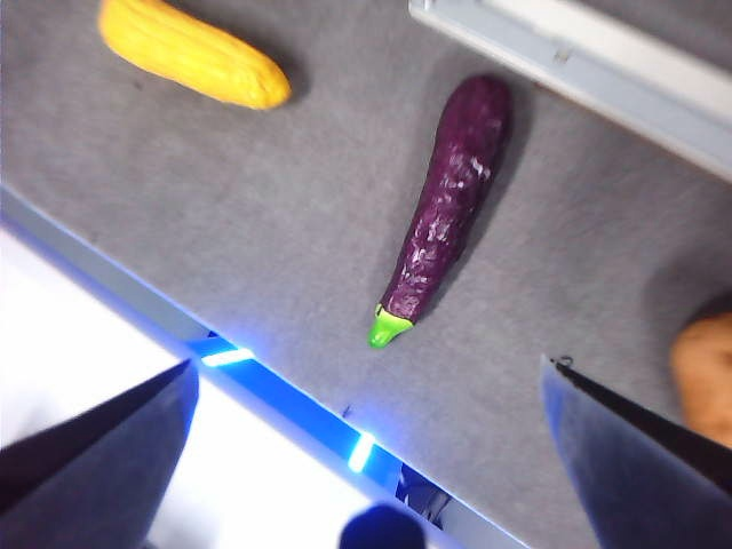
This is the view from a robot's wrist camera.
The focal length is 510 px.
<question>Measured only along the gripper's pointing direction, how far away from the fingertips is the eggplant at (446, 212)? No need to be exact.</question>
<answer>Roughly 0.16 m.</answer>
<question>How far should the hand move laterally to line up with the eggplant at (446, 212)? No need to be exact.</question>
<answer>0.04 m to the right.</answer>
